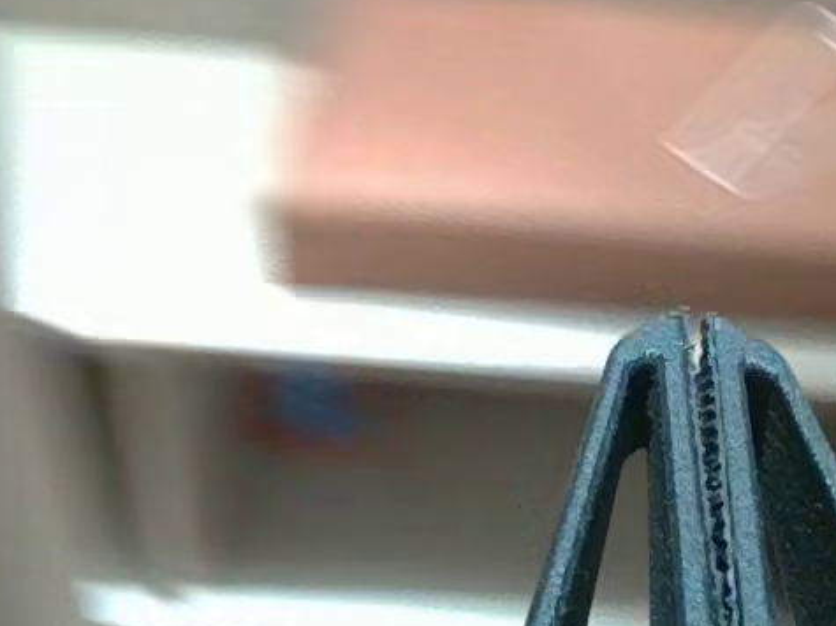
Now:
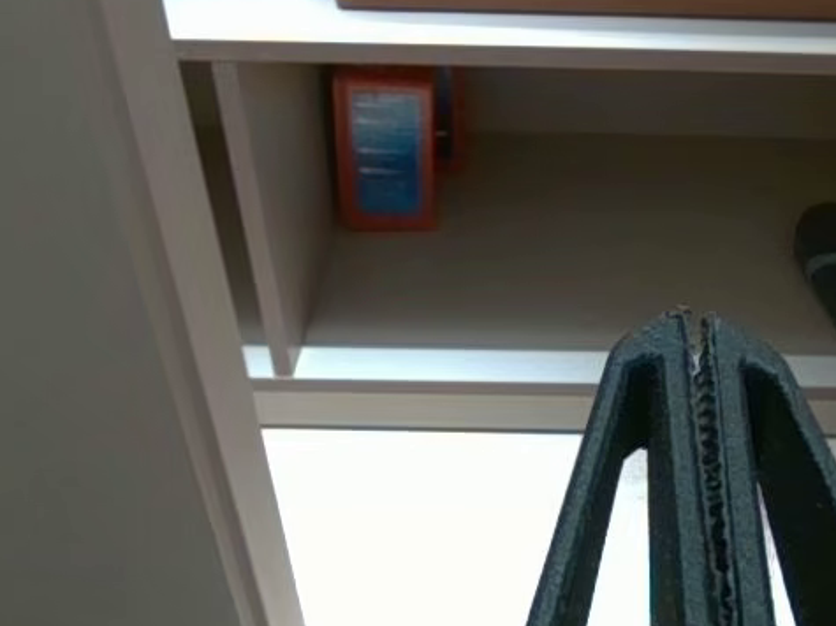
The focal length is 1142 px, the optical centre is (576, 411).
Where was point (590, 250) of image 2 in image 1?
[513, 471]
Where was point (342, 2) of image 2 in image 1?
[273, 278]
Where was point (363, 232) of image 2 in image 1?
[276, 440]
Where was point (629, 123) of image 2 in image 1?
hidden
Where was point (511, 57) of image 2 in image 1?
[451, 356]
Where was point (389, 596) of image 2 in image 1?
out of view
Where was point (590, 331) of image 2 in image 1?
[511, 569]
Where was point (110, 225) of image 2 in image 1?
out of view
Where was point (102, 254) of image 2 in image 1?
out of view
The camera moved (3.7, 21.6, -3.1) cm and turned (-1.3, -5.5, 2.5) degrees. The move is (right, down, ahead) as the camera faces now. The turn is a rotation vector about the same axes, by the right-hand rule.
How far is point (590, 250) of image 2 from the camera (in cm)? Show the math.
Match in image 1: (513, 471)
Lens distortion: small
Without the rotation = (513, 471) rotated by (1.3, 5.5, -2.5) degrees = (625, 445)
Disparity in y = 445 - 250 = 195 px
Pixels from centre = 445 - 411 = 34 px
Depth = (focal length * move down - pixels from centre * move ahead) / disparity = (1142 * 21.6 - 34 * (-3.1)) / 195 = (24667.2 - (-105.4)) / 195 = 24772.6 / 195 = 127.0 cm
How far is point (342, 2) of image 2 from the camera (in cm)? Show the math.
Match in image 1: (273, 278)
Lens distortion: small
Without the rotation = (273, 278) rotated by (1.3, 5.5, -2.5) degrees = (381, 265)
Disparity in y = 265 - 2 = 263 px
Pixels from centre = 265 - 411 = -146 px
Depth = (focal length * move down - pixels from centre * move ahead) / disparity = (1142 * 21.6 - (-146) * (-3.1)) / 263 = (24667.2 - 452.6) / 263 = 24214.6 / 263 = 92.1 cm
